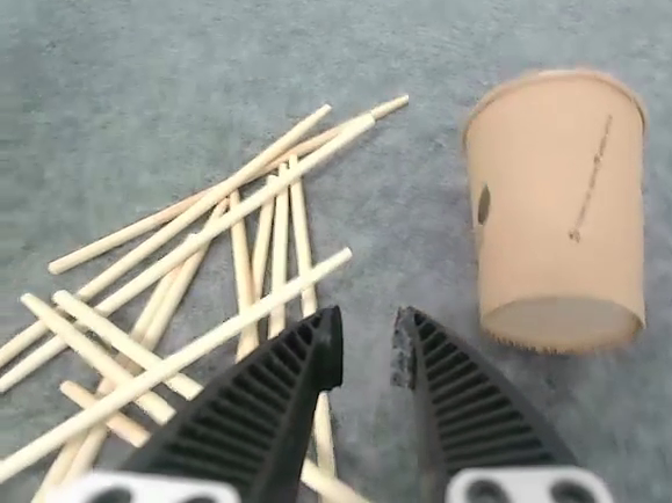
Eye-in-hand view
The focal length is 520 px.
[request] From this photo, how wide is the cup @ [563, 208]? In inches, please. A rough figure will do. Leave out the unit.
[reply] 2
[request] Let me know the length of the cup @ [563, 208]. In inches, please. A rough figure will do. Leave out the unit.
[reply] 4
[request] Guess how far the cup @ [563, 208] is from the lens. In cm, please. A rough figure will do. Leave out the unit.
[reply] 17
